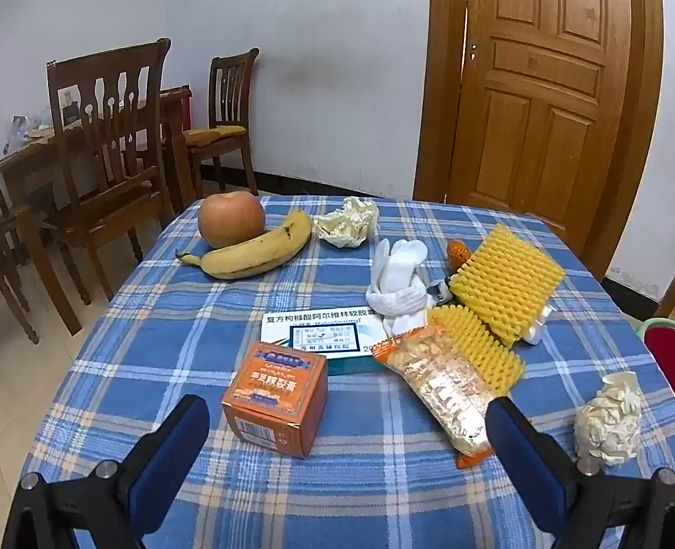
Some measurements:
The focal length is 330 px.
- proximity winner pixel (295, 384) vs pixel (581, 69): Pixel (295, 384).
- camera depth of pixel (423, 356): 0.196 metres.
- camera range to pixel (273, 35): 1.414 metres.
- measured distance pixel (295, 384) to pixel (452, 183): 1.653 metres.
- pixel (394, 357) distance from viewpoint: 0.202 metres.
